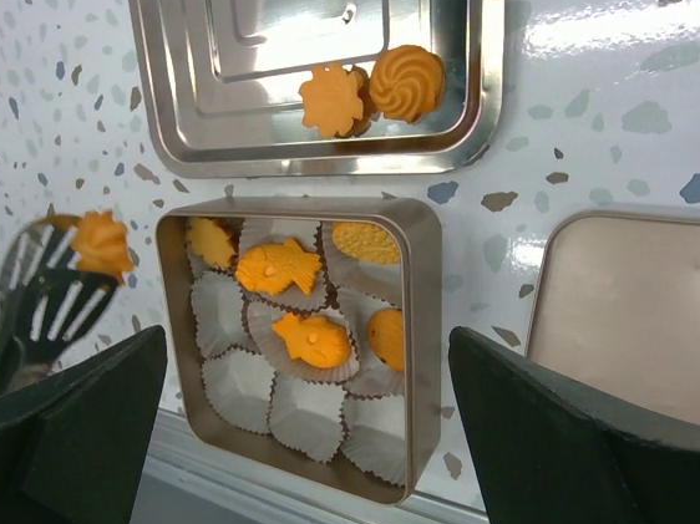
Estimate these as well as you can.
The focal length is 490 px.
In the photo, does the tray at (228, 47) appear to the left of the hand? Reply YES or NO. YES
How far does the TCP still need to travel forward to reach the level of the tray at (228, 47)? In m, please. 0.252 metres
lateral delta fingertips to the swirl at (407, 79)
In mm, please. 54 millimetres to the right
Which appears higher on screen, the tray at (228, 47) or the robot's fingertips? the tray at (228, 47)
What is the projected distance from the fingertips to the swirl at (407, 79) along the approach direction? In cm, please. 17.2 centimetres
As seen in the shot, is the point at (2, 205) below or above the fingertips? above
